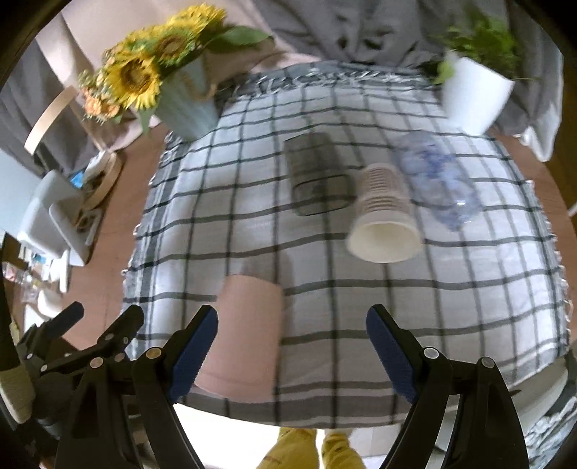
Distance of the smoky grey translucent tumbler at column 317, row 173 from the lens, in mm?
286mm
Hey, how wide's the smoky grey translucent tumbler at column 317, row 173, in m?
0.080m
